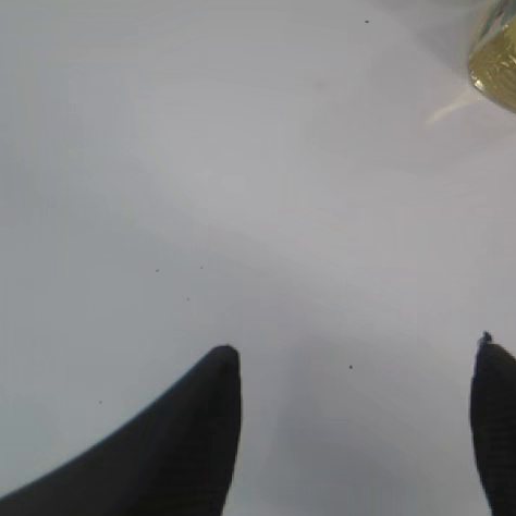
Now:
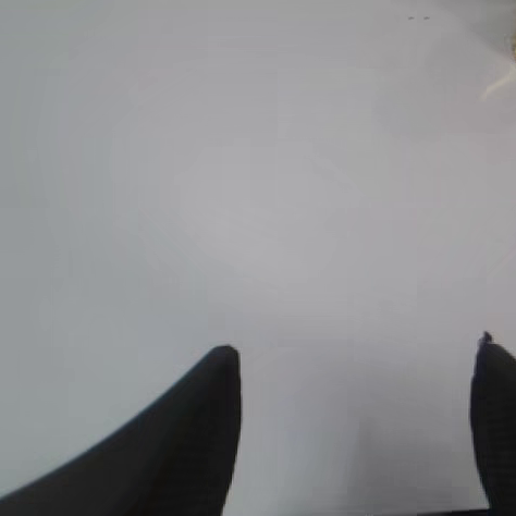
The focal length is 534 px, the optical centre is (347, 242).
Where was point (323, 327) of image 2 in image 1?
hidden
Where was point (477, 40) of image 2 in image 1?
[427, 52]
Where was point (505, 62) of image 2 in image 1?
[459, 82]
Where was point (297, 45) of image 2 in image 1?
[205, 47]
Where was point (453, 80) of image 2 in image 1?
[397, 100]
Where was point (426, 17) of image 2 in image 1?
[367, 20]
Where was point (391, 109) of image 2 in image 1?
[322, 135]
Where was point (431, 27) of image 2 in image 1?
[373, 33]
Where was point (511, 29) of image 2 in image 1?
[466, 40]
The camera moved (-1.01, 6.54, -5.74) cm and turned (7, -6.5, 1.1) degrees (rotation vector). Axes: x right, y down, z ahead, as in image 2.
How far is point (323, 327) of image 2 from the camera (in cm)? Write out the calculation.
In image 1: hidden, so can't triangulate
Depth by eye ≈ 33.6 cm
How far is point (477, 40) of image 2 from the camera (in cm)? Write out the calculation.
In image 1: (427, 52)
Lens distortion: small
Without the rotation = (427, 52) rotated by (-7, 6.5, -1.1) degrees = (483, 117)
Parallax in y = 117 - 40 = 77 px
Pixels from centre = 117 - 242 = -125 px
Depth = (focal length * move down - pixels from centre * move ahead) / parallax = (534 * 6.54 - (-125) * (-5.74)) / 77 = (3492.36 - 717.5) / 77 = 2774.86 / 77 = 36.0 cm
